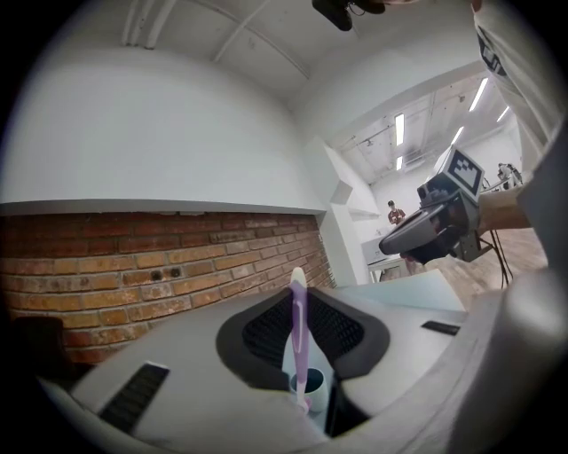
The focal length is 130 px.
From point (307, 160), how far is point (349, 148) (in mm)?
2164

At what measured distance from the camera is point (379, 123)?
2.10m

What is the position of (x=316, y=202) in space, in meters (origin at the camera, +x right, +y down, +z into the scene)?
(0.222, -0.179, 1.058)

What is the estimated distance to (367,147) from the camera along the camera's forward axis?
272.2cm

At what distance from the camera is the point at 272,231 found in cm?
80.6

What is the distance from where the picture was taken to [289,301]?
10.0cm

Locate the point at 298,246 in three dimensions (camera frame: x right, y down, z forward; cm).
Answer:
(6.9, 15.6, 92.9)

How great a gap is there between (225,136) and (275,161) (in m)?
0.35

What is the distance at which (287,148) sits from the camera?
3.412 feet

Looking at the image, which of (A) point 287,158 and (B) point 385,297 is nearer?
(B) point 385,297

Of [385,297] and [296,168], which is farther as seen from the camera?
[296,168]

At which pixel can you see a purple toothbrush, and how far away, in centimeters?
[300, 341], 10.2 centimeters

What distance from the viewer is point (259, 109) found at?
97.3cm

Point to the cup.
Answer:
[315, 387]

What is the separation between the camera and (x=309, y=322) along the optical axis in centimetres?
9.8

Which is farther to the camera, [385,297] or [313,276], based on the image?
[313,276]

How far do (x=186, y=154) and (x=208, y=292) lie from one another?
0.56 meters

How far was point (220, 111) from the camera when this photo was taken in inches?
24.78

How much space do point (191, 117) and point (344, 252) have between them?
1.34 metres
